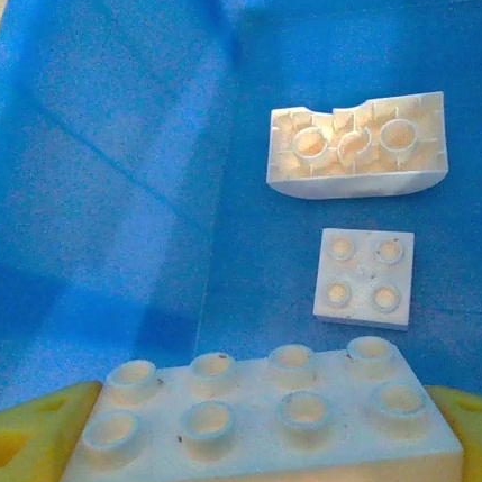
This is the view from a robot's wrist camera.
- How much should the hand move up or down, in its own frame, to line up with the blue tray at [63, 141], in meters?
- up 0.047 meters
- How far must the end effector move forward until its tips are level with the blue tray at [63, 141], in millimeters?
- roughly 44 millimeters
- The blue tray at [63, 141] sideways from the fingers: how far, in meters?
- left 0.051 meters
